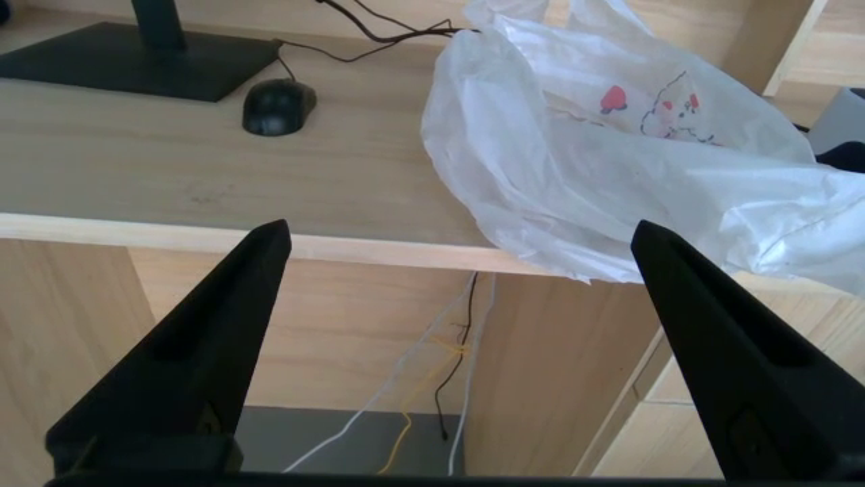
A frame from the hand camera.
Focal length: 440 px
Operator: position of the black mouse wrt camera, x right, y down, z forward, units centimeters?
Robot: (-12.5, -12.5, 36.3)
